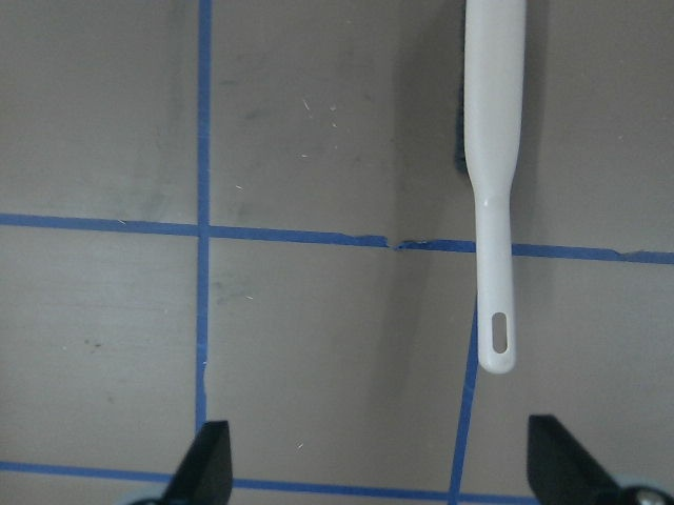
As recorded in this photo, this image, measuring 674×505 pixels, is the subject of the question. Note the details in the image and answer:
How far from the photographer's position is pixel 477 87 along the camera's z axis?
32.8 cm

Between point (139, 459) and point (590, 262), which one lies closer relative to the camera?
point (590, 262)

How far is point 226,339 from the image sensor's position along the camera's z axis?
1.401ft

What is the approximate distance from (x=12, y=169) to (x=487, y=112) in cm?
37.5

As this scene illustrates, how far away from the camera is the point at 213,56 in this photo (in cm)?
37.6

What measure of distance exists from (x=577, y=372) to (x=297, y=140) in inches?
12.29

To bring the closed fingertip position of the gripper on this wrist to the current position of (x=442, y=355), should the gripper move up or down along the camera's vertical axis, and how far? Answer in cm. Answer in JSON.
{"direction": "down", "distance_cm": 3.0}

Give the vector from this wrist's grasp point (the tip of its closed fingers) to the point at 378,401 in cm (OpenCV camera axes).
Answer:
(2.4, 7.4, 27.6)

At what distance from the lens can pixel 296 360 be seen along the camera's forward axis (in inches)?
16.92

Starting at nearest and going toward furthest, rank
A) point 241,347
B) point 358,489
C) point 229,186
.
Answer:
point 229,186, point 241,347, point 358,489

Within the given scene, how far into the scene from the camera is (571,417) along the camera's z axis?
0.436 metres

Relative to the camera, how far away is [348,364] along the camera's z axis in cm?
43.0

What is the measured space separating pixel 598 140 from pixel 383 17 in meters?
0.192

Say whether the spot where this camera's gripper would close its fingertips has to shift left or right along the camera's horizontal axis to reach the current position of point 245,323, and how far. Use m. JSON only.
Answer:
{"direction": "left", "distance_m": 0.092}

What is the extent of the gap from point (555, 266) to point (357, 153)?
189 mm

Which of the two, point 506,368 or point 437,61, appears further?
point 437,61

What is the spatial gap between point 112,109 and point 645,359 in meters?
0.492

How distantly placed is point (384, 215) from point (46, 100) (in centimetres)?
28.4

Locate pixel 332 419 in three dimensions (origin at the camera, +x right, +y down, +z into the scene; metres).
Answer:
(-0.006, 0.149, 0.442)

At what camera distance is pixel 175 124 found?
38.8cm

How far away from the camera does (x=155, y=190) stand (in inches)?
15.74

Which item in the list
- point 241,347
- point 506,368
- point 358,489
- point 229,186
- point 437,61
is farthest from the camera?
point 358,489

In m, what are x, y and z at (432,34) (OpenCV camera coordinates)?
(0.071, -0.166, 0.369)

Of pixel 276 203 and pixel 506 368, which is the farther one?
pixel 276 203

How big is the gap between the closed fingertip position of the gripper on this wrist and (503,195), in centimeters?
22.8

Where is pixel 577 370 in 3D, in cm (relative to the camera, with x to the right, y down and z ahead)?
(20.9, 10.2, 42.6)

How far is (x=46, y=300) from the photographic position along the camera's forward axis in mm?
423
